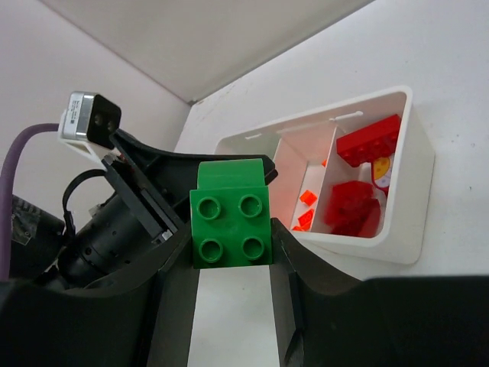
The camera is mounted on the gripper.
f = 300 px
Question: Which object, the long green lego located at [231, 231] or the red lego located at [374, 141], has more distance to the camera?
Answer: red lego

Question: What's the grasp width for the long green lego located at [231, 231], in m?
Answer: 0.032

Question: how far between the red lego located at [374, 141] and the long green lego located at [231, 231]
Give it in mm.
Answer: 214

